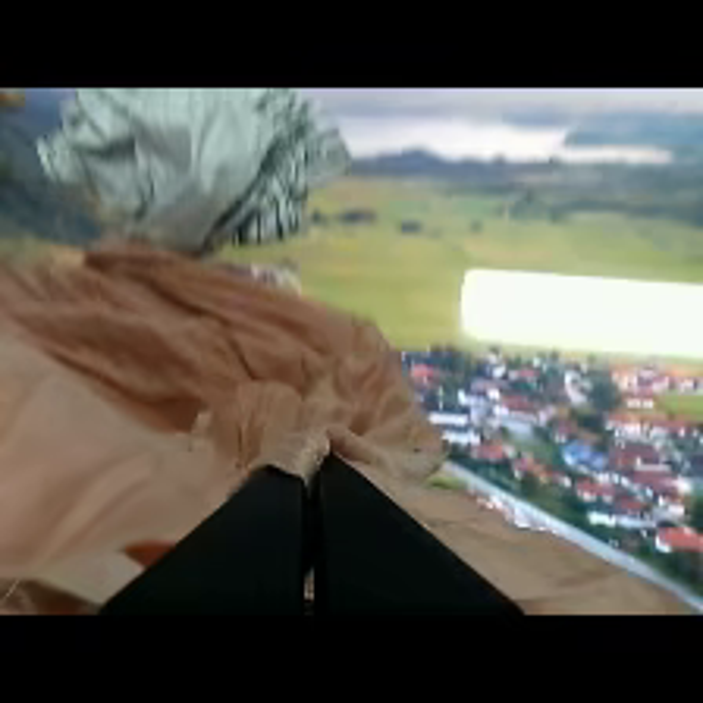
From where this photo was taken, how far away is the surface at (597, 214)? In cm, please. No need to be exact. Format: JSON

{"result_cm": 67}

Distance of the surface at (167, 296) from the lens? In cm, please. No need to be exact. Format: JSON

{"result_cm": 70}

Where along the depth axis is the surface at (32, 155), counting from the camera? In cm, please. No need to be exact. Format: JSON

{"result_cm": 81}

